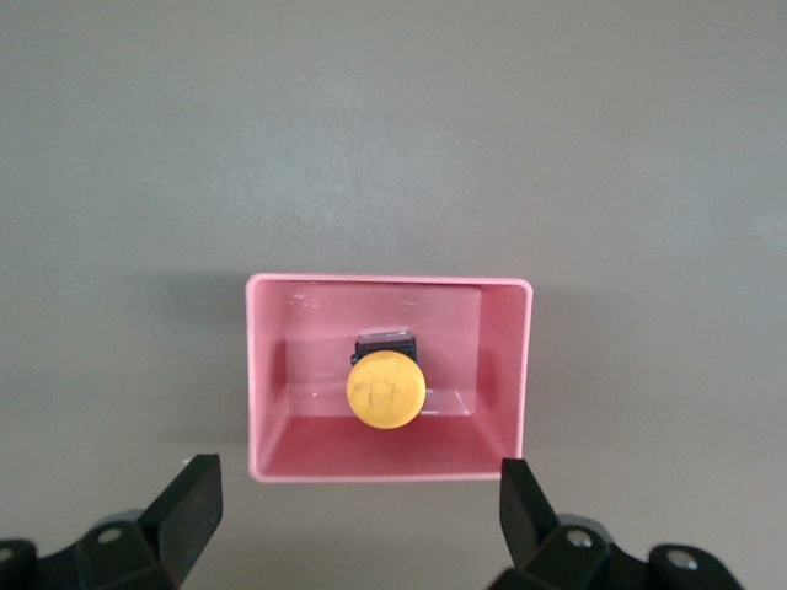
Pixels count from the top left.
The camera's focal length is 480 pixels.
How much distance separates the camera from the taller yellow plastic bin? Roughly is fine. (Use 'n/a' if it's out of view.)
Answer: n/a
Please say distance from gripper finger tip until the bin at x=387, y=466. Roughly is fine. (Use 'n/a' if it's out of view.)
Answer: Roughly 11 cm.
Give a pixel on the button, and its distance along the optical axis in centimeters. (Use 'n/a' if it's out of view.)
Answer: x=385, y=390, 23 cm
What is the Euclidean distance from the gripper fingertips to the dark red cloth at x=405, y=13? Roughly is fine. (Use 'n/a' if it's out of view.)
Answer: n/a
